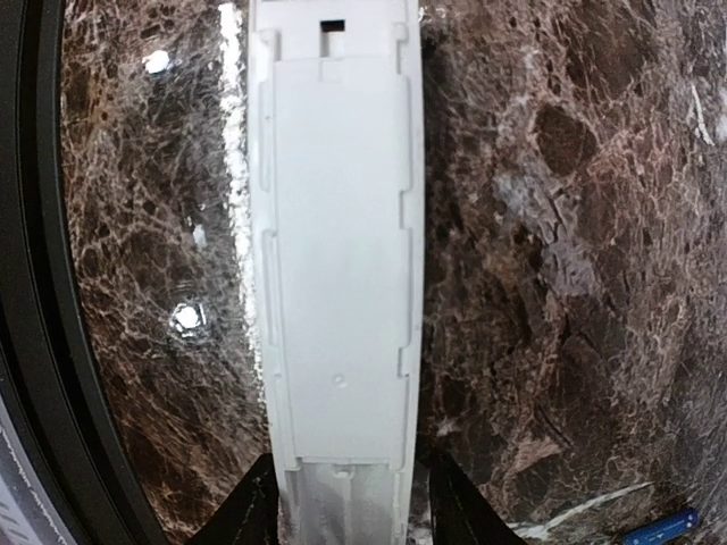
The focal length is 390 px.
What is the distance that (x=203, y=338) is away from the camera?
9.1 cm

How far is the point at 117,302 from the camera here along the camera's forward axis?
3.56 inches

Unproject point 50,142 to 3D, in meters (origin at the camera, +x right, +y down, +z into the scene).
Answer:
(-0.084, -0.036, 0.081)

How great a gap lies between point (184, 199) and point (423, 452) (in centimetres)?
8.9

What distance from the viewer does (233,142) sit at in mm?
81

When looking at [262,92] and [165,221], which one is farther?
[165,221]

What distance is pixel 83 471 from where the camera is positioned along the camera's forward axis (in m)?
0.105

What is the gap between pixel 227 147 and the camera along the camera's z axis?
0.266 ft

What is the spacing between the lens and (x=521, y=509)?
102mm

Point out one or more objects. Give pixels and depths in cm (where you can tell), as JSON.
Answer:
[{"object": "white remote control", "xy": [336, 261], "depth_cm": 6.4}, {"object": "blue battery", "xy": [659, 528]}]

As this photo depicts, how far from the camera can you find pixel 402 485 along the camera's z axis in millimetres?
77

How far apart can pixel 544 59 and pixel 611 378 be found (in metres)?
0.086

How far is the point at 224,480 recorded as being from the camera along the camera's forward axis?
0.102 meters

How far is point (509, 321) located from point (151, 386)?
3.78 inches

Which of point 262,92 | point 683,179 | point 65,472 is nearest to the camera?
point 262,92

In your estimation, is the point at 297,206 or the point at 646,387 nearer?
the point at 297,206

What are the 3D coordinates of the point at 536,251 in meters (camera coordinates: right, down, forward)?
(0.043, -0.005, 0.084)

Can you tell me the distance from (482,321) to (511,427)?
3.4cm
